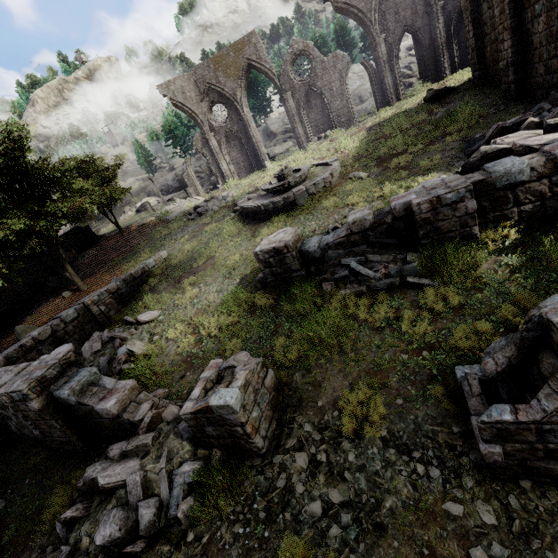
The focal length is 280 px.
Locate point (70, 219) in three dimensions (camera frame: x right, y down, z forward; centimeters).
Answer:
(-1239, -358, 1698)

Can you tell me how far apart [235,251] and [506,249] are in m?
10.4

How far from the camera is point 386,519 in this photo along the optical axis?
3801 millimetres

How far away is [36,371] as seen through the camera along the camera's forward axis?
710 centimetres

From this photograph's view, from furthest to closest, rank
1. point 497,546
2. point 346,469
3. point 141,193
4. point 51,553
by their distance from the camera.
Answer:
point 141,193, point 51,553, point 346,469, point 497,546

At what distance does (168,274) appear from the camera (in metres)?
15.2

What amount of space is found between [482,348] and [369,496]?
124 inches

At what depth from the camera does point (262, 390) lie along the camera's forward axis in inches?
215

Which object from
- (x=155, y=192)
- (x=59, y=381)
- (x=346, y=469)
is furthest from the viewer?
(x=155, y=192)

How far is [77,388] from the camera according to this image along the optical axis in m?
6.81

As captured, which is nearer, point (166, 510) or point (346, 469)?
point (346, 469)

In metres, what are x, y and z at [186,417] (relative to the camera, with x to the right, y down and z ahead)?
(-1.68, 2.50, 5.15)

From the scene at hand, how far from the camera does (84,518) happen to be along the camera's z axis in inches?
219

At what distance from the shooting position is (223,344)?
852 cm

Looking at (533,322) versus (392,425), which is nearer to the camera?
(533,322)

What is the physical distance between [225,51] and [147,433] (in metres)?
28.3

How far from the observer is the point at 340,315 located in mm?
6796

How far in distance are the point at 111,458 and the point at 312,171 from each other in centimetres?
1650

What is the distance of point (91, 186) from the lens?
1746 centimetres

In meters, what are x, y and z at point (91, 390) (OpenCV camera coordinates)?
(-4.56, 2.72, 6.97)

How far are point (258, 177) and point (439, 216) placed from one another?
19.3m

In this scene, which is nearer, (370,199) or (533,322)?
(533,322)

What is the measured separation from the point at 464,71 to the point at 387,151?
1038 centimetres
